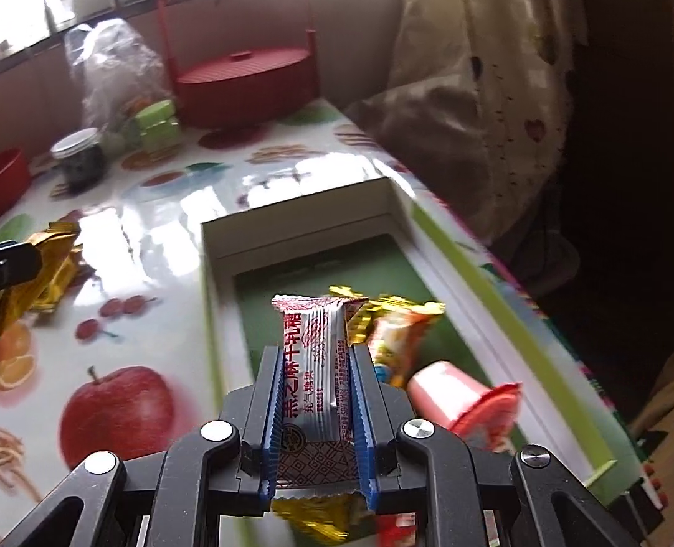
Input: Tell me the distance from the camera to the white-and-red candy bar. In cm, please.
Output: 11.2 centimetres
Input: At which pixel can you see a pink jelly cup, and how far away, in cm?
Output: (456,393), 15.3 centimetres
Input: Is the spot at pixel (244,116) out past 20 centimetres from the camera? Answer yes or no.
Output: Yes
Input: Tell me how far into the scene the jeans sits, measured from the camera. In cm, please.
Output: Not in the image
